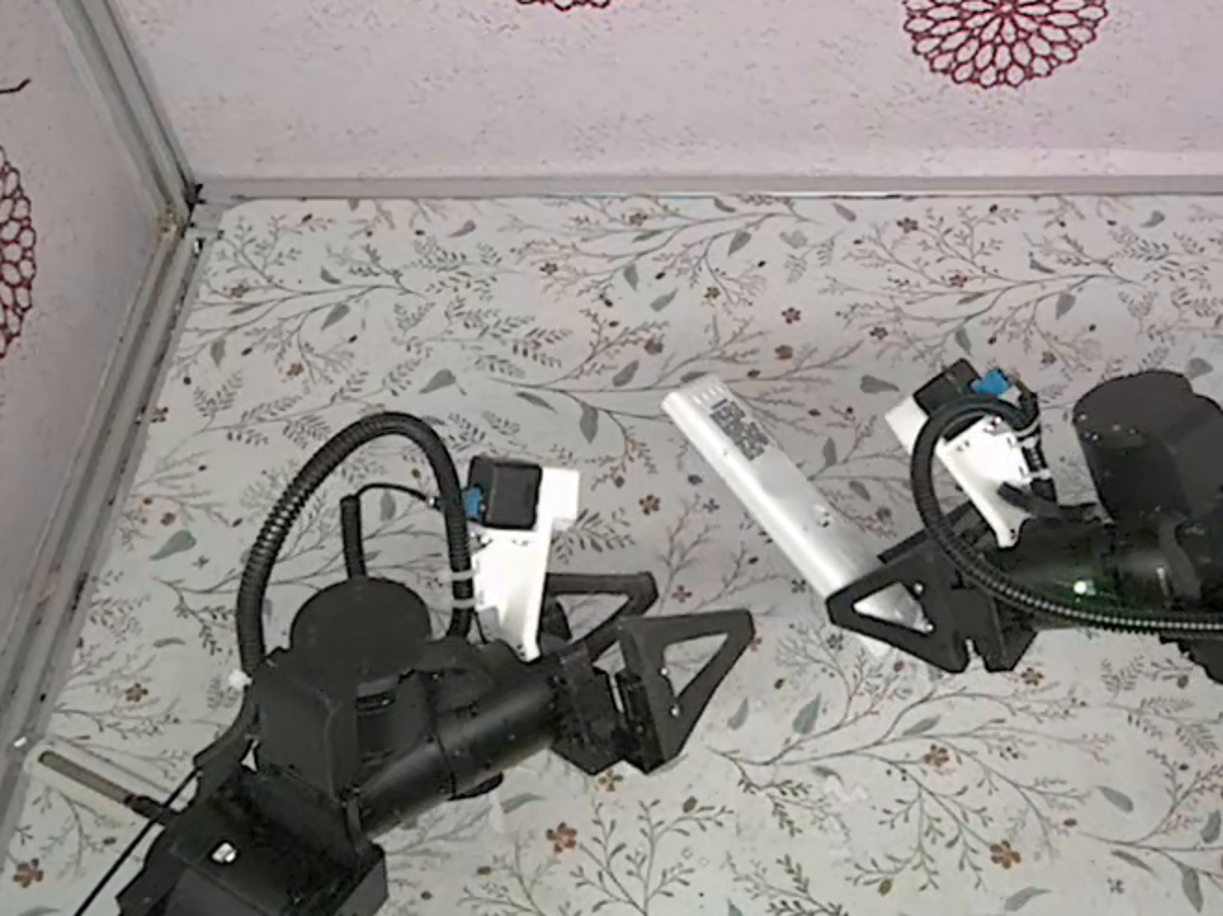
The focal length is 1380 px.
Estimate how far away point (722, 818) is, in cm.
88.2
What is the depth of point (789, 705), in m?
0.930
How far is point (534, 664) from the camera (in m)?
0.646
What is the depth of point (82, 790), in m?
0.877
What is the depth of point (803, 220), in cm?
121.8
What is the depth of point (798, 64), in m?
1.190
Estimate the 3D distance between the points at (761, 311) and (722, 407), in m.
0.390
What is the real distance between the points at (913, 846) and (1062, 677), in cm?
15.6
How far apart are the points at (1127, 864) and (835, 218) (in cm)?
58.4
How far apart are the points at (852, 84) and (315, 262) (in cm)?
48.9
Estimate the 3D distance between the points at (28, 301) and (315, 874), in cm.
66.6
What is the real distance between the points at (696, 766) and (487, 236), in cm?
51.3
